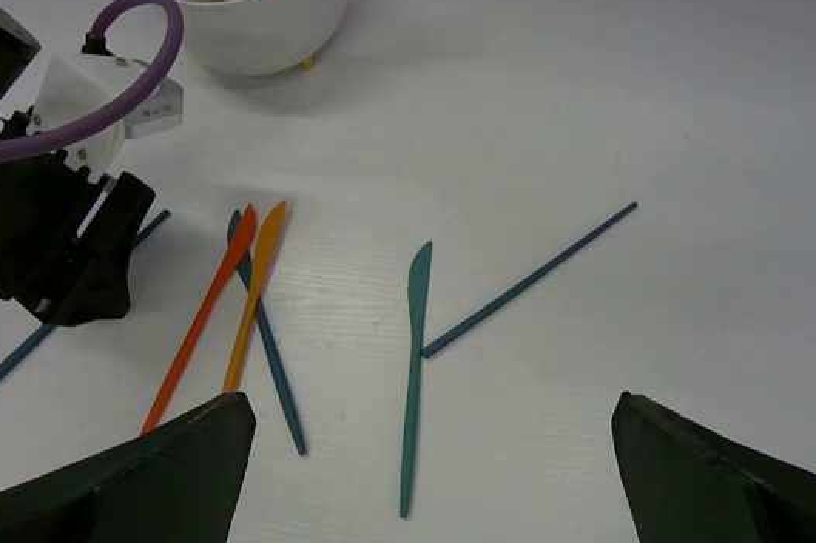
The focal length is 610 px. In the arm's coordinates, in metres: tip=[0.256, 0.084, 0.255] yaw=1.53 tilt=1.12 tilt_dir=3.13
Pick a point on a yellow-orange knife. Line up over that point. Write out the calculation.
Yellow-orange knife: at (270, 232)
Spot straight below the gripper: (454, 456)
Offset right in the picture ≈ -0.131 m
Offset up in the picture ≈ 0.158 m
Picture right, in the arm's axes = (cos(yaw), sin(yaw)) = (cos(1.53), sin(1.53)) = (0.041, 0.999)
Picture up, in the arm's axes = (-sin(yaw), cos(yaw)) = (-0.999, 0.041)
Move = offset right × picture right + offset up × picture up = -0.131 × (0.041, 0.999) + 0.158 × (-0.999, 0.041) = (-0.163, -0.124) m
Goal = tip + move = (0.256, 0.084) + (-0.163, -0.124) = (0.093, -0.040) m
Distance to move = √((-0.163)² + (-0.124)²) = 0.205 m
Already lined up (within 0.02 m)? 0.205 ≥ 0.02, so no
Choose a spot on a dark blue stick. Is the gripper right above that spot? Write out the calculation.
Dark blue stick: at (576, 247)
Spot straight below the gripper: (454, 456)
Offset right in the picture ≈ 0.087 m
Offset up in the picture ≈ 0.143 m
Picture right, in the arm's axes = (cos(yaw), sin(yaw)) = (cos(1.53), sin(1.53)) = (0.041, 0.999)
Picture up, in the arm's axes = (-sin(yaw), cos(yaw)) = (-0.999, 0.041)
Move = offset right × picture right + offset up × picture up = 0.087 × (0.041, 0.999) + 0.143 × (-0.999, 0.041) = (-0.139, 0.093) m
Goal = tip + move = (0.256, 0.084) + (-0.139, 0.093) = (0.117, 0.177) m
Distance to move = √((-0.139)² + 0.093²) = 0.167 m
Lined up (within 0.02 m)? 0.167 ≥ 0.02, so no
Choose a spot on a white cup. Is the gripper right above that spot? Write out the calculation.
White cup: at (239, 31)
Spot straight below the gripper: (454, 456)
Offset right in the picture ≈ -0.140 m
Offset up in the picture ≈ 0.279 m
Picture right, in the arm's axes = (cos(yaw), sin(yaw)) = (cos(1.53), sin(1.53)) = (0.041, 0.999)
Picture up, in the arm's axes = (-sin(yaw), cos(yaw)) = (-0.999, 0.041)
Move = offset right × picture right + offset up × picture up = -0.140 × (0.041, 0.999) + 0.279 × (-0.999, 0.041) = (-0.284, -0.128) m
Goal = tip + move = (0.256, 0.084) + (-0.284, -0.128) = (-0.028, -0.044) m
Distance to move = √((-0.284)² + (-0.128)²) = 0.312 m
Lined up (within 0.02 m)? 0.312 ≥ 0.02, so no
